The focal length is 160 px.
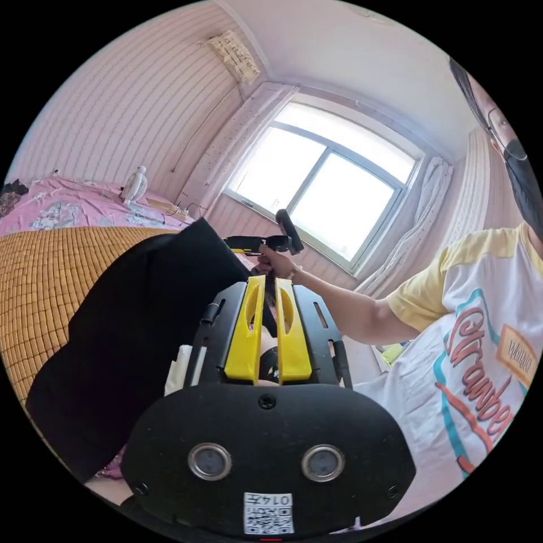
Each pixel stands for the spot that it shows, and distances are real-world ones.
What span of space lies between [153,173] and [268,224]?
1581 millimetres

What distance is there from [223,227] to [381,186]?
210.1 cm

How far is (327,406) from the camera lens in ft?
0.141

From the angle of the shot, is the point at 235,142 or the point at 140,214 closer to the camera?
the point at 140,214

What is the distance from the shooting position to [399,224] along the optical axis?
1424 mm

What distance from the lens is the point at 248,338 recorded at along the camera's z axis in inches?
2.92

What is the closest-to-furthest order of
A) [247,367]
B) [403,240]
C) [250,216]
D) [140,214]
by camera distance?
1. [247,367]
2. [140,214]
3. [403,240]
4. [250,216]

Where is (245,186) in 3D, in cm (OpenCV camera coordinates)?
(-40.5, -122.3, 195.3)

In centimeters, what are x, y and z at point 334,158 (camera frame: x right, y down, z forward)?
(74.0, -147.7, 157.9)

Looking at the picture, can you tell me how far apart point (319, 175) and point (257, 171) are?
0.832 metres

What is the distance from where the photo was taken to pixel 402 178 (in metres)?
1.333

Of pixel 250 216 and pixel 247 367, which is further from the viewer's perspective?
pixel 250 216

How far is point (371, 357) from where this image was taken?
1200mm

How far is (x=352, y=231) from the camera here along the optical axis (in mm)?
1770

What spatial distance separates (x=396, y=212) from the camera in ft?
4.641

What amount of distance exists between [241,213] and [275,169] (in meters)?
0.741

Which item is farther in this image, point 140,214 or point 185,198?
point 185,198

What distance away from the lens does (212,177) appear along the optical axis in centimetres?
173.0

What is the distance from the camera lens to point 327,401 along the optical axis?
4.5 centimetres

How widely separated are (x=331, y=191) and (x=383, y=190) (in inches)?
25.89

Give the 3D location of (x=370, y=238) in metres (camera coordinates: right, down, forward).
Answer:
(1.168, -0.455, 1.700)

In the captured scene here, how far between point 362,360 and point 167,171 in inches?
118.41

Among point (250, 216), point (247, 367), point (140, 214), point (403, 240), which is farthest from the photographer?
point (250, 216)
